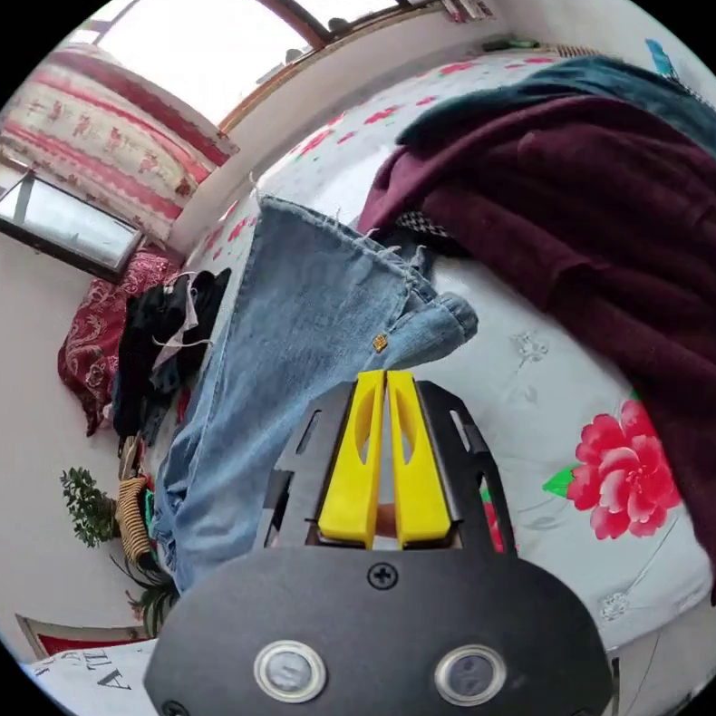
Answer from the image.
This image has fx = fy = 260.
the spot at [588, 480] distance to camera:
170 mm
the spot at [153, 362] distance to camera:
694 mm
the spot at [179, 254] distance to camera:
1780 mm
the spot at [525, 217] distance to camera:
224 mm
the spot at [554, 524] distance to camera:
174 mm
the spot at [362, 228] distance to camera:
447 mm
